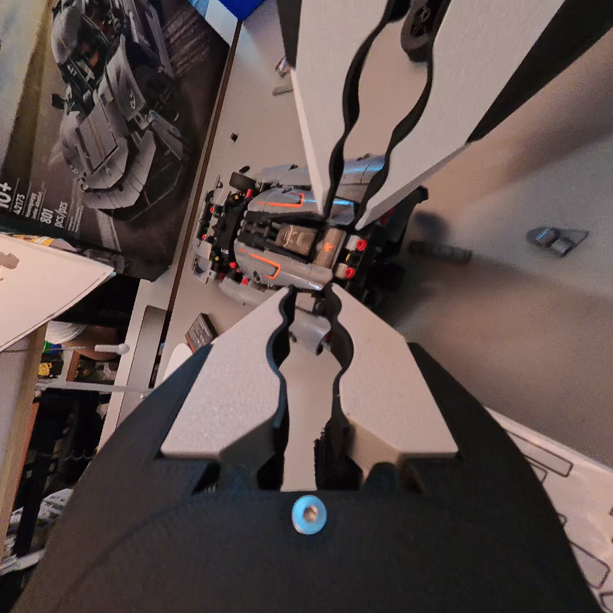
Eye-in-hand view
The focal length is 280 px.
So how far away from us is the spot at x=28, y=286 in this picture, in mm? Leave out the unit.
270
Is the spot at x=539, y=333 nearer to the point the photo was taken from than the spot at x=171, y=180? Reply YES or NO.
YES
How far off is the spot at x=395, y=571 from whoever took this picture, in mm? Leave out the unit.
41
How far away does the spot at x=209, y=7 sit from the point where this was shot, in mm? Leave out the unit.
594
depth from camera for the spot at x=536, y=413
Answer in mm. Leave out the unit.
140
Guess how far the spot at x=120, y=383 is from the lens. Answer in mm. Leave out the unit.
535
